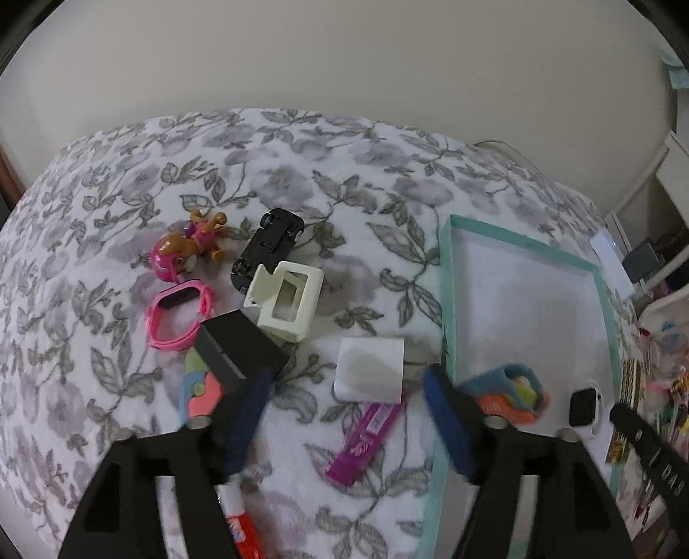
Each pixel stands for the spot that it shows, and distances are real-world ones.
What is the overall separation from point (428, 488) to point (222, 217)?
0.892 feet

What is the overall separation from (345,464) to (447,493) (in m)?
0.082

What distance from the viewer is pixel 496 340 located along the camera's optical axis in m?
0.209

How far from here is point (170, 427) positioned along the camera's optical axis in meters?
0.152

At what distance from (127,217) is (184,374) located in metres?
0.213

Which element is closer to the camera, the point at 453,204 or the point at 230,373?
the point at 230,373

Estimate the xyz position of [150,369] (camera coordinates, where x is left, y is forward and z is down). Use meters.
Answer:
(0.154, 0.171, 0.069)

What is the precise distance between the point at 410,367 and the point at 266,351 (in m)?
0.105

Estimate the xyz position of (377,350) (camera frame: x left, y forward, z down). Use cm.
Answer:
(-2.2, 17.9, 4.7)

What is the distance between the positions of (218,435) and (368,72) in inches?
18.11

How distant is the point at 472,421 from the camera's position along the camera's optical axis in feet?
0.217

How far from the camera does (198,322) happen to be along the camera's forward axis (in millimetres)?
186

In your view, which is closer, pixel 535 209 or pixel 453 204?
pixel 453 204

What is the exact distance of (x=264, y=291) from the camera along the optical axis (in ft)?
0.585

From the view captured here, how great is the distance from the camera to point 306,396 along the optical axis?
0.178 metres

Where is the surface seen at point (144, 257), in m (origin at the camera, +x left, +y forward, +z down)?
(0.198, 0.221, -0.025)

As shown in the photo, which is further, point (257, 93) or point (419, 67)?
point (257, 93)

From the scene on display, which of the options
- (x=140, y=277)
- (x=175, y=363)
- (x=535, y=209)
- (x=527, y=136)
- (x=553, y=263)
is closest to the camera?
(x=175, y=363)

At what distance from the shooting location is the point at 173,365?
176mm

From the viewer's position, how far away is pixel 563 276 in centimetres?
25.5

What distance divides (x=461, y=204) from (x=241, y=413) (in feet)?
0.995

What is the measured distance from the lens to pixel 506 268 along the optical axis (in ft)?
0.815

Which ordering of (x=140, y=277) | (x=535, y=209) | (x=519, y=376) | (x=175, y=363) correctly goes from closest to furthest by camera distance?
(x=519, y=376) → (x=175, y=363) → (x=140, y=277) → (x=535, y=209)
